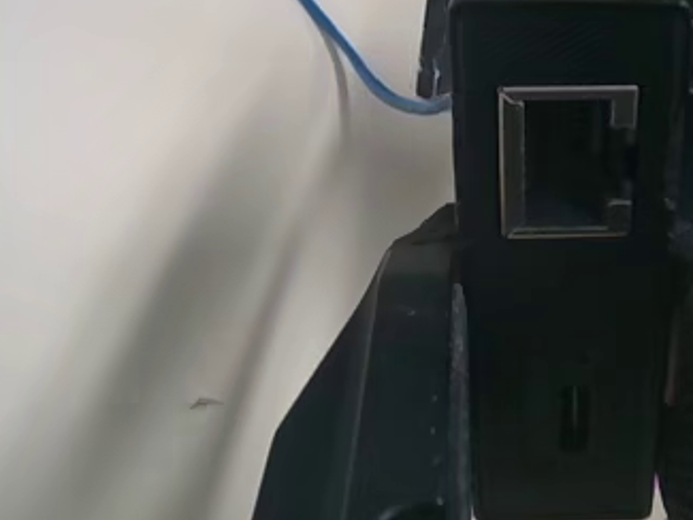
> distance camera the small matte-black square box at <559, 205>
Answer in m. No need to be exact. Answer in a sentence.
From the viewpoint of this photo, the small matte-black square box at <559, 205> is 0.08 metres away.
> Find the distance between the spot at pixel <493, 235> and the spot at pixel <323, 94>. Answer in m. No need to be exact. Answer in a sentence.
The segment joining the spot at pixel <493, 235> and the spot at pixel <323, 94> has a length of 0.28 metres.
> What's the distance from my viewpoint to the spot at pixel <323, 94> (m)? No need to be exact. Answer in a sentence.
Along the camera's viewing axis, the spot at pixel <323, 94> is 0.36 metres out.
